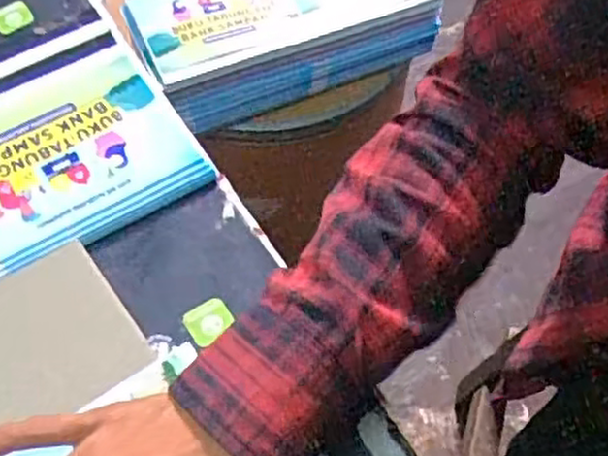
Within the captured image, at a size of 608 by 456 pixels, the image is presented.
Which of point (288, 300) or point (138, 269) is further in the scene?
point (138, 269)

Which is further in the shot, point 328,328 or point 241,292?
point 241,292

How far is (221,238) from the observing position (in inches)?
18.00

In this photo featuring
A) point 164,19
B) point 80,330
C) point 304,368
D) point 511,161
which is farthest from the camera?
point 164,19

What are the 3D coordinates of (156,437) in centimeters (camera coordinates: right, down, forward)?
(-6.4, 9.1, 32.4)

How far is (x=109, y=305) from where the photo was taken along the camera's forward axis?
42.4 cm

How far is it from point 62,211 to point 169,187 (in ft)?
0.211

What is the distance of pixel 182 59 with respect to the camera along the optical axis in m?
0.701

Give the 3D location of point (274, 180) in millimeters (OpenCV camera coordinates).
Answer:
(-33, -54, 850)

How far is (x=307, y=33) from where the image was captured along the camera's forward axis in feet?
2.546

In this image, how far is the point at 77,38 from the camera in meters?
0.532

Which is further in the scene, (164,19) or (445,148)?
(164,19)

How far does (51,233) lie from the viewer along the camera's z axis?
43.9 cm

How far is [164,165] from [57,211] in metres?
0.069

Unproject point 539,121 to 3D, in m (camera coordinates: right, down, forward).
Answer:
(0.116, -0.052, 0.360)

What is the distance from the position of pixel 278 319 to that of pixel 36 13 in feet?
1.099

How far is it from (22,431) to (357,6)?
1.887 ft

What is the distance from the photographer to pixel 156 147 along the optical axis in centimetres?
47.4

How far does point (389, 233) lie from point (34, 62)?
0.307m

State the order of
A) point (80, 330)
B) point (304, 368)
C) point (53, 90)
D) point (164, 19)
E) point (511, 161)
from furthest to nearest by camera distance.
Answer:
1. point (164, 19)
2. point (53, 90)
3. point (80, 330)
4. point (511, 161)
5. point (304, 368)

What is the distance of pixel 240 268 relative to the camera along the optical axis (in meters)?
0.449

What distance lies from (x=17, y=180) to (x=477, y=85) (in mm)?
282

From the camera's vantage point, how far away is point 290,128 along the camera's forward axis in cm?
80.8
